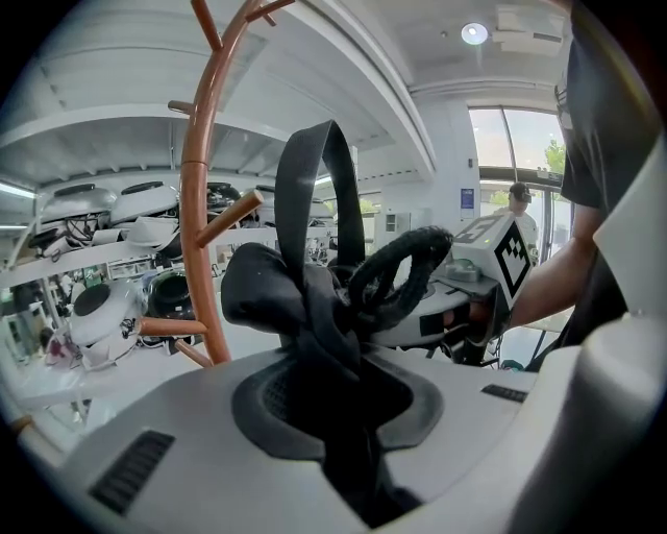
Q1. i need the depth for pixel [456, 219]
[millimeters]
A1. 3120 millimeters

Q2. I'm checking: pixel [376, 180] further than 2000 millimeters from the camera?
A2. yes

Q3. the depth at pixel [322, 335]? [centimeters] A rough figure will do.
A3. 8 centimeters

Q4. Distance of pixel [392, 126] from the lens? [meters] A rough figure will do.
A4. 1.44 meters

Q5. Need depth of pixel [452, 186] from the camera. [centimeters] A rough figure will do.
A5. 295 centimeters

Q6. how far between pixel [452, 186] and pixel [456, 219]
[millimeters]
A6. 798 millimeters

